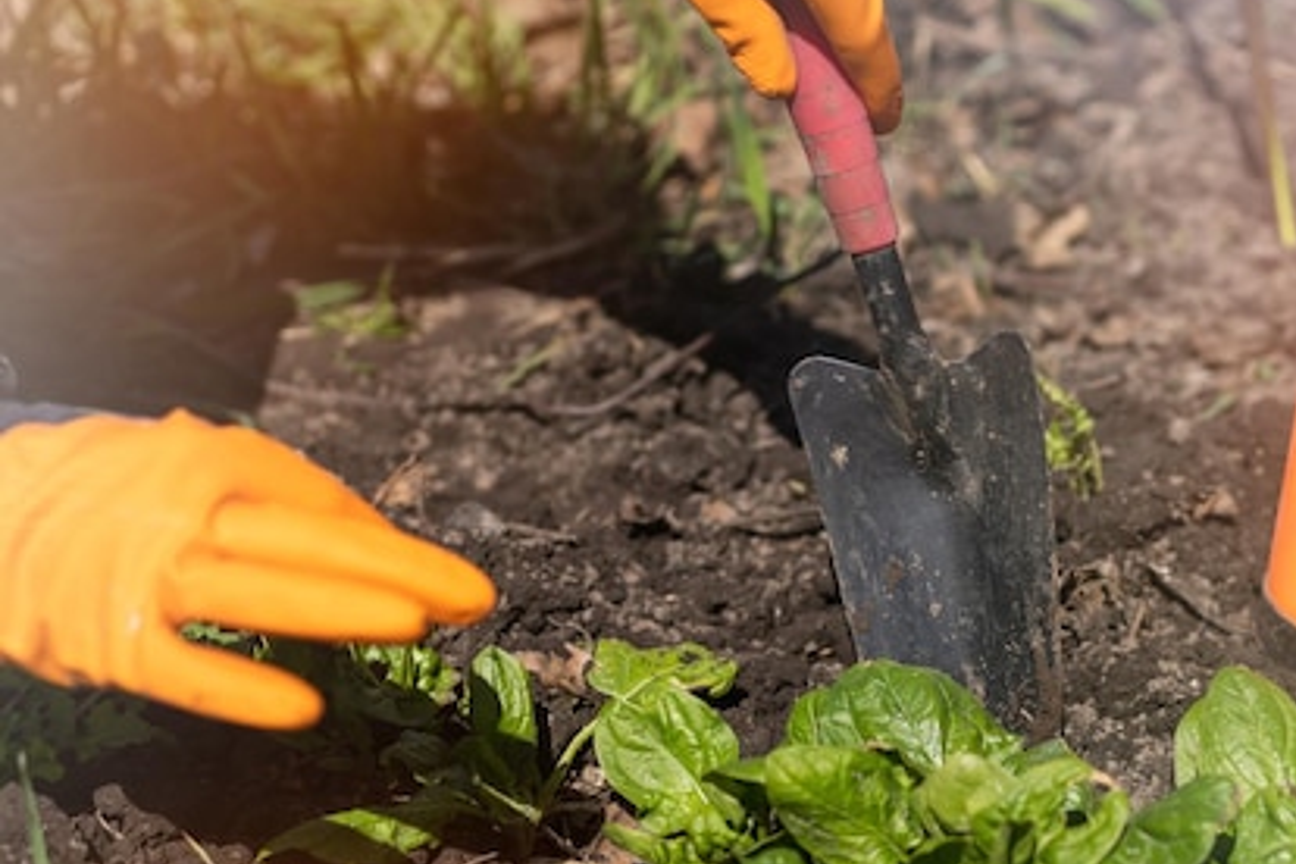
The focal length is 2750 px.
farthest of the green spinach plant @ [449, 768] and pixel [486, 298] = Pixel [486, 298].
the wooden trowel handle depth from viewpoint = 0.970 m.
further back: pixel [1281, 252] or the hand trowel = Pixel [1281, 252].
point-to-point distance the green spinach plant @ [449, 768]–the wooden trowel handle @ [834, 129] = 0.258 m.
viewer distance to pixel [993, 621] = 0.983 m.
Distance (the hand trowel @ [918, 446], pixel [317, 386]) = 0.377 m.
